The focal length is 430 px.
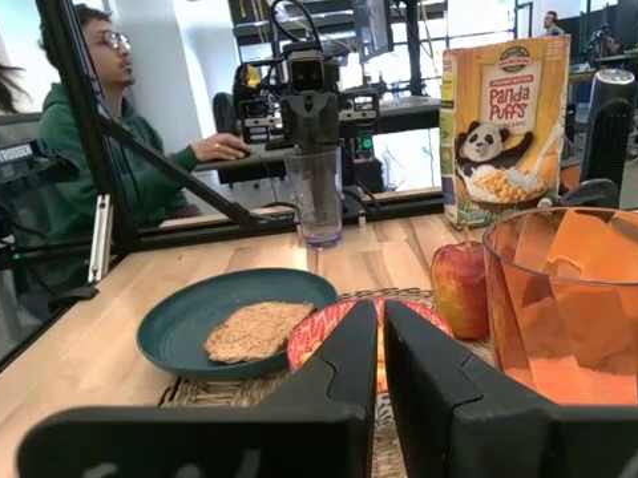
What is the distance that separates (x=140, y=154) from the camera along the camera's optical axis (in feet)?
2.376

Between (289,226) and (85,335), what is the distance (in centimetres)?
35.5

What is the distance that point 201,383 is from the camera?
1.263 ft

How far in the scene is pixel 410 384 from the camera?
8.0cm

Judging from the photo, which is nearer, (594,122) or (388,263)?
(388,263)

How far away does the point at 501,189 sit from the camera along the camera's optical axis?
0.632 meters

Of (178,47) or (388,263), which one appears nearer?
(388,263)

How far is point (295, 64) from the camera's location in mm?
564

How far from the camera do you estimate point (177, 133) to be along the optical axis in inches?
216.49

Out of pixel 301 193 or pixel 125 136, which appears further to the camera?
pixel 125 136

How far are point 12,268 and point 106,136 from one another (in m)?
0.295

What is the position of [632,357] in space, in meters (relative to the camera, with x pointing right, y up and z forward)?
(0.123, -0.047, 0.160)

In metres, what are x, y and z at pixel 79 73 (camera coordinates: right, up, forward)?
(-0.367, 0.254, 0.679)

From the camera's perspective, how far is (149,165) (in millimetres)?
750

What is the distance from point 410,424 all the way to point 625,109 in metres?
1.682

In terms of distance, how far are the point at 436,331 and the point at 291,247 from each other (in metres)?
0.606

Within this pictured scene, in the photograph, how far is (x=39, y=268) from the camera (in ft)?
2.557
